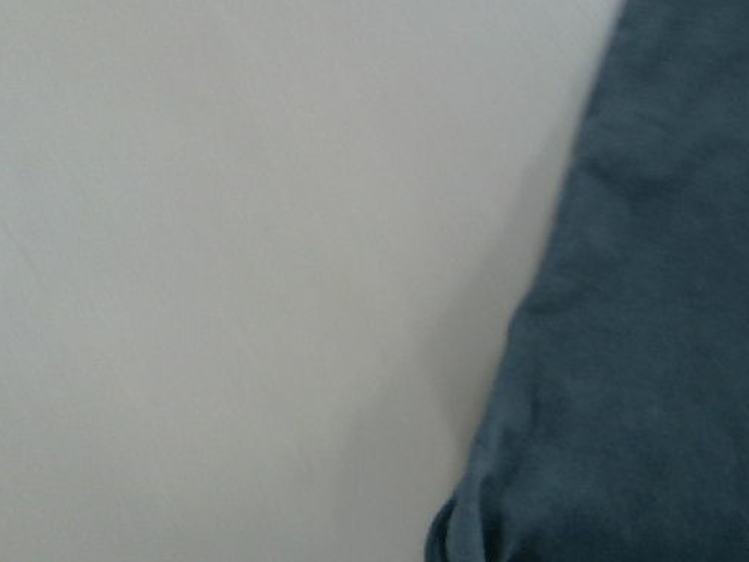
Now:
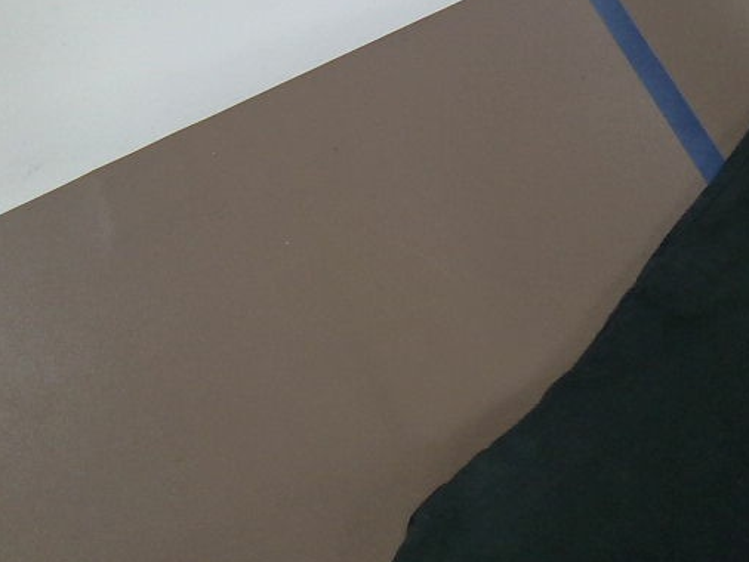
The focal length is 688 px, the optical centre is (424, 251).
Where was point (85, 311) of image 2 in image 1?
out of view
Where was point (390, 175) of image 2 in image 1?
out of view
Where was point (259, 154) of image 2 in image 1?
out of view
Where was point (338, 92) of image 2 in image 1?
out of view
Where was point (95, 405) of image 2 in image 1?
out of view
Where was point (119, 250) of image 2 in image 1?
out of view
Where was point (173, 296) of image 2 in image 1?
out of view
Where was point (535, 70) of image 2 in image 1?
out of view
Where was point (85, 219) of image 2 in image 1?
out of view
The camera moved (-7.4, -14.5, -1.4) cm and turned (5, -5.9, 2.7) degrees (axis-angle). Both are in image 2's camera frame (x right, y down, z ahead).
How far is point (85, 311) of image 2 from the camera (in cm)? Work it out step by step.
Same point in image 1: out of view, so can't triangulate
Estimated depth ≈ 29.1 cm
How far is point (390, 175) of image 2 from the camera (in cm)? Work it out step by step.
Same point in image 1: out of view, so can't triangulate
Estimated depth ≈ 28.6 cm
